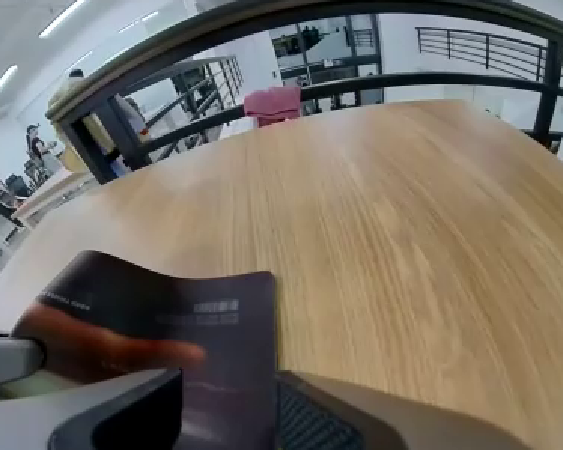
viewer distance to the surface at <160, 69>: 44.4 cm
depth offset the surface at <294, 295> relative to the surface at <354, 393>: 8.9 cm
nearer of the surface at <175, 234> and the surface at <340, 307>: the surface at <340, 307>
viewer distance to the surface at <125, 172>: 67.8 cm
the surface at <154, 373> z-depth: 7.1 cm
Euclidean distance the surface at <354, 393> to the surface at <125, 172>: 87.2 cm
